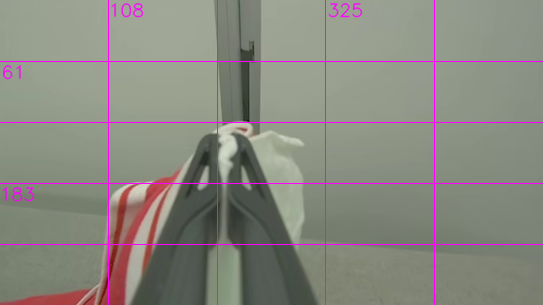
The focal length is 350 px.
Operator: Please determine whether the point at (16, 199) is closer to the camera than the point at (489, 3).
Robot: no
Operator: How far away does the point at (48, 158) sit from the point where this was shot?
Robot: roughly 710 mm
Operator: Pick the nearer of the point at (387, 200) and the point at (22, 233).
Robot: the point at (22, 233)
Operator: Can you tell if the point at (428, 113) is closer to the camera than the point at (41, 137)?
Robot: yes
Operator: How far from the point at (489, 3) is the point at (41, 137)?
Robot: roughly 803 mm
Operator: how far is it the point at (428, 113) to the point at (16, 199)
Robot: roughly 900 mm
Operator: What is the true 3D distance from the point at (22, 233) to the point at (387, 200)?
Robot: roughly 569 mm
